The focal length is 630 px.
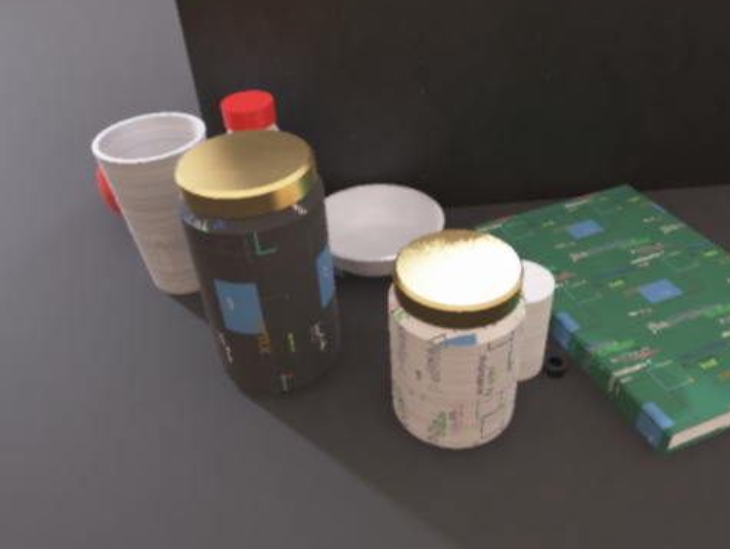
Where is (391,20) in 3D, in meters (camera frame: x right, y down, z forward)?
(0.017, -0.169, 0.414)

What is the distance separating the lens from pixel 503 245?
0.300 meters

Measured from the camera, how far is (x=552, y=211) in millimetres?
466

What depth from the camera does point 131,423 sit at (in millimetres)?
355

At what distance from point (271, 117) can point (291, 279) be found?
11.0 cm

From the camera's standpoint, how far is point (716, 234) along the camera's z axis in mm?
460

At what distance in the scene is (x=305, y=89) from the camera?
43.9 cm

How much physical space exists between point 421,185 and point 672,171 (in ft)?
0.664

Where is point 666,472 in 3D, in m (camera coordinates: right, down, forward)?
(0.148, 0.097, 0.311)

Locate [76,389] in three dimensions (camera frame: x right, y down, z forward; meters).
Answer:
(-0.172, 0.068, 0.377)

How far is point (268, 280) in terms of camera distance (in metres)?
0.310

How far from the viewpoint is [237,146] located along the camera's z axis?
318 mm

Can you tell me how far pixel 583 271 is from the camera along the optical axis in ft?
1.344

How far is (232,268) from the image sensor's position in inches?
12.00
